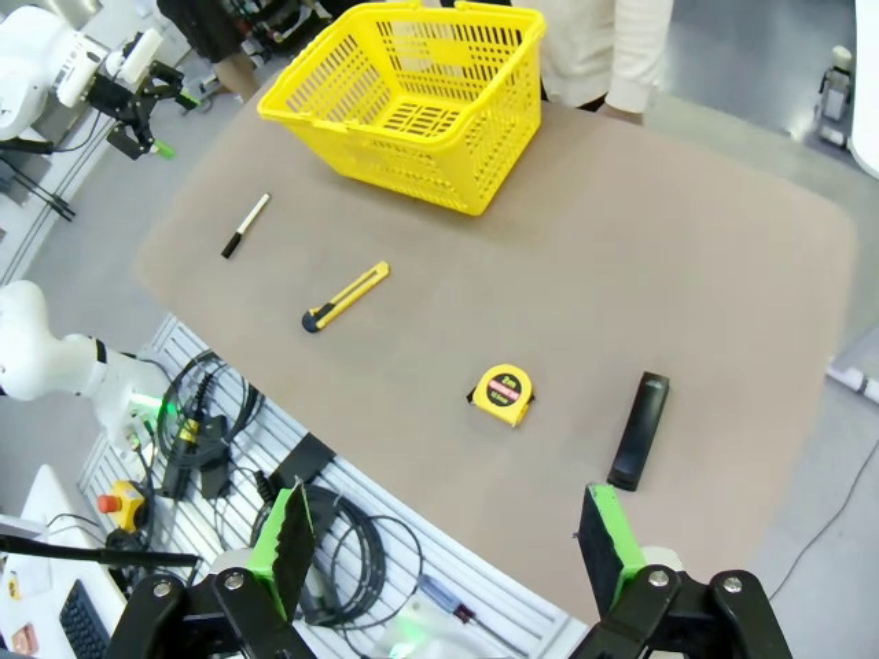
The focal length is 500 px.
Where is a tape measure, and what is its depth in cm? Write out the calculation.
Pixel: (504, 391)
Endpoints: (480, 377), (528, 404)
Size in pixels = √((528 − 480)² + (404 − 377)²) = 55 px
Real size ≈ 6.2 cm
Depth = focal length × real size / size in pixels = 500 × 6.2 / 55 = 56.4 cm
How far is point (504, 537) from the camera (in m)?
0.497
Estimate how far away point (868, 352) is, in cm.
112.0
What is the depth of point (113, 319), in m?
2.334
